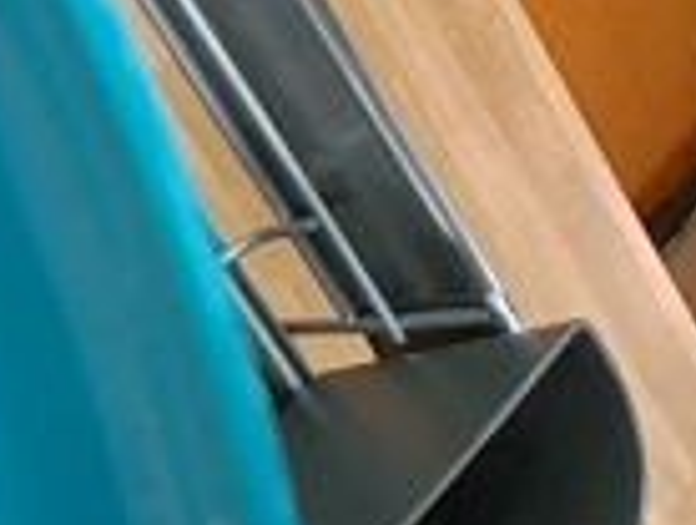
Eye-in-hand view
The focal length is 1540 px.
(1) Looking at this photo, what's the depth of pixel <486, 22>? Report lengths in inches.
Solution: 21.6
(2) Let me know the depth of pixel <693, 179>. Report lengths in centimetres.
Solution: 158.0
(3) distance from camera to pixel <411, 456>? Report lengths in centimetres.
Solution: 34.8
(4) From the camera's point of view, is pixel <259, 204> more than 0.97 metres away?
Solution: No
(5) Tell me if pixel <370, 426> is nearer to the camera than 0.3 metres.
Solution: No
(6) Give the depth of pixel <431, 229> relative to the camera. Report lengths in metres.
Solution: 0.390
